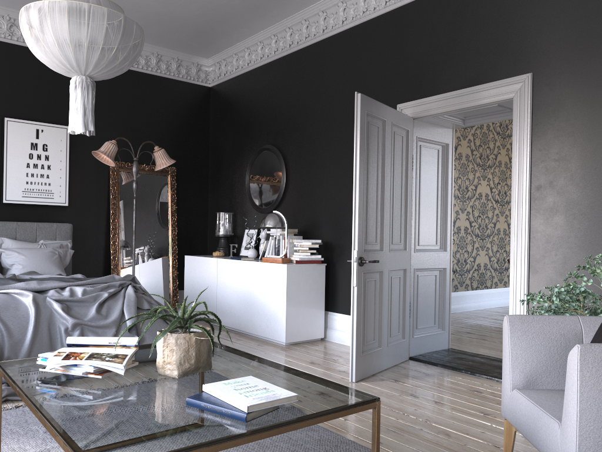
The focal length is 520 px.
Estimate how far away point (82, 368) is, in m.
2.324
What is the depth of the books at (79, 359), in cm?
233.6
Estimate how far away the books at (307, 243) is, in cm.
597.7
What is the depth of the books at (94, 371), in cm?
230.2
